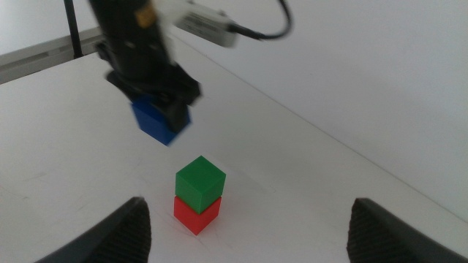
is the green cube @ x=200, y=179 thinner than 0.13 meters across
(yes/no)
Yes.
What's the camera depth reading for the red cube @ x=195, y=221 (m)?
Maybe 0.479 meters.
